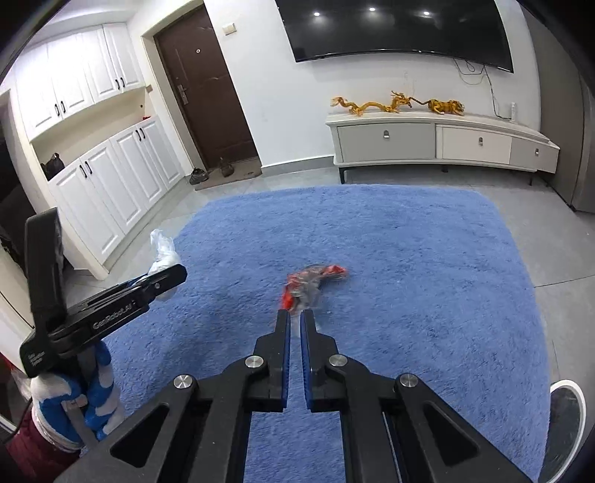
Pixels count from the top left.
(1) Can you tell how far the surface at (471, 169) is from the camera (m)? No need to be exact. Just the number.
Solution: 1.2
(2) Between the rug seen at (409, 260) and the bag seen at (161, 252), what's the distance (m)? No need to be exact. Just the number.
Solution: 0.3
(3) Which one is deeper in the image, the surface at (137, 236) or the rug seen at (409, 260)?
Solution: surface at (137, 236)
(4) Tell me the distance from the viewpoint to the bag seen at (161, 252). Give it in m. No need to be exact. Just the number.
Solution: 0.2
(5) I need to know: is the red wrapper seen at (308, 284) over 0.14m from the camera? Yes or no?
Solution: Yes.
